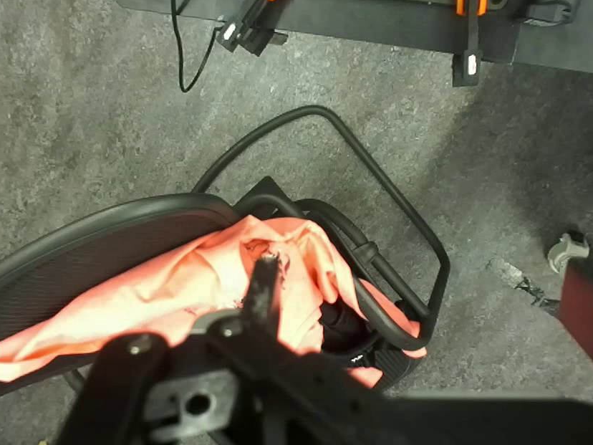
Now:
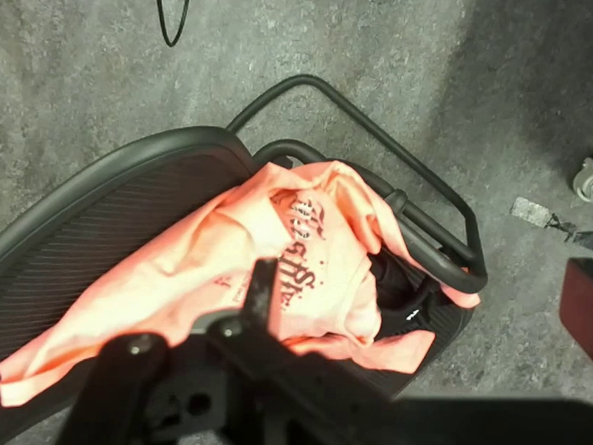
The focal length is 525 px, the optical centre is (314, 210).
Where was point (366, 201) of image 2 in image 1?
[329, 259]
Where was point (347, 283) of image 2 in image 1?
[296, 329]
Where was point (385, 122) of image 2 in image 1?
[386, 163]
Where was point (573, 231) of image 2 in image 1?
[540, 297]
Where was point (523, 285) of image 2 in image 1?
[485, 336]
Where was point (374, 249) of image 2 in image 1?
[331, 298]
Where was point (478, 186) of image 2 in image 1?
[461, 238]
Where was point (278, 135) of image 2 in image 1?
[285, 158]
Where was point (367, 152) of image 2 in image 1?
[364, 187]
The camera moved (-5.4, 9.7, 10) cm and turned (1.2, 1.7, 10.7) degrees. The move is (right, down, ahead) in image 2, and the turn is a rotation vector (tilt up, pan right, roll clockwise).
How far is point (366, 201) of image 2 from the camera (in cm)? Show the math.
Match in image 1: (329, 259)
Lens distortion: small
Corrected for the turn = (329, 259) rotated by (-1.2, -1.7, -10.7) degrees = (323, 268)
Parallax in y = 268 - 201 = 67 px
Pixels from centre = 268 - 210 = 58 px
Depth = (focal length × move down - pixels from centre × move ahead) / parallax = (525 × 9.7 - 58 × 10) / 67 = (5092.5 - 580) / 67 = 4512.5 / 67 = 67.4 cm
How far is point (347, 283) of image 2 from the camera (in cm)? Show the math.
Match in image 1: (296, 329)
Lens distortion: small
Corrected for the turn = (296, 329) rotated by (-1.2, -1.7, -10.7) degrees = (304, 343)
Parallax in y = 343 - 283 = 60 px
Pixels from centre = 343 - 210 = 133 px
Depth = (focal length × move down - pixels from centre × move ahead) / parallax = (525 × 9.7 - 133 × 10) / 60 = (5092.5 - 1330) / 60 = 3762.5 / 60 = 62.7 cm
